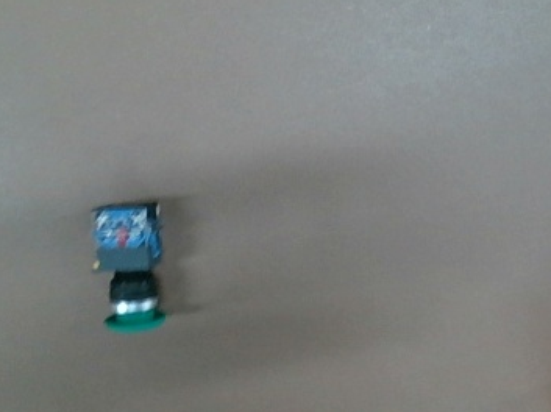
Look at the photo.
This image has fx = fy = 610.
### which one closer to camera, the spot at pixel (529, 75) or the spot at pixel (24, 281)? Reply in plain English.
the spot at pixel (529, 75)

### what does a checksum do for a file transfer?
It lets you check that the data wasn't corrupted along the way.

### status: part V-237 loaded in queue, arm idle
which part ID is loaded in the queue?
Part V-237 is loaded in the queue.

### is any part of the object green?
Yes, one end is green.

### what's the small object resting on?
It's lying on a plain grey-brown surface.

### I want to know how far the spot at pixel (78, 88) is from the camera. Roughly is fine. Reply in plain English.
It's roughly 15 inches from the lens.

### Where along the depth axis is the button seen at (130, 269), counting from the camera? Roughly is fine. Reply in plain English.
Maybe 15 inches.

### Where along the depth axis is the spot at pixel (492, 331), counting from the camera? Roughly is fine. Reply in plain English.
I'd estimate 15 inches.

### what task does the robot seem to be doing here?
It's not clear from one frame, but it may be looking at the lone part before picking it up.

